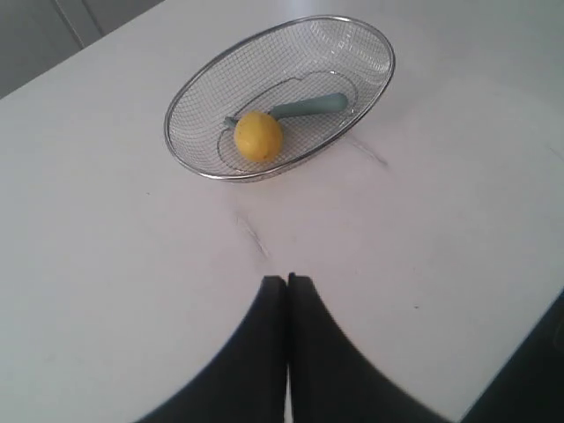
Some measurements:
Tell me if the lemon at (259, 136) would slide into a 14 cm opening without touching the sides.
Yep.

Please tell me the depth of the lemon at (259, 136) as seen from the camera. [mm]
Around 499 mm.

